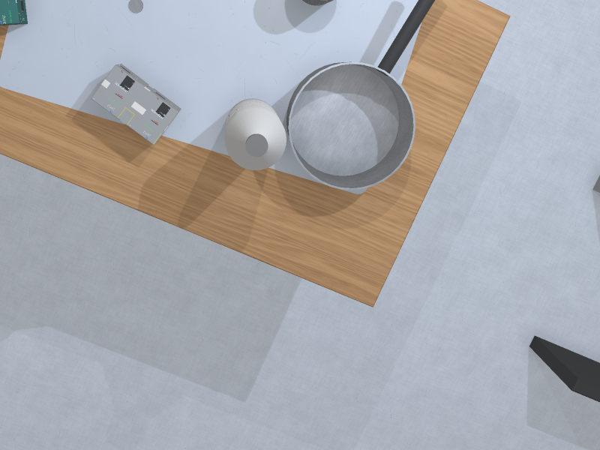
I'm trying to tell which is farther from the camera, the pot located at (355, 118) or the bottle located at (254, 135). pot
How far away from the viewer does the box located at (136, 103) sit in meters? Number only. 1.40
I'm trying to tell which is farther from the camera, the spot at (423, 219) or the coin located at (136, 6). spot at (423, 219)
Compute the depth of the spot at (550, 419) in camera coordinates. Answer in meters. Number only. 2.36
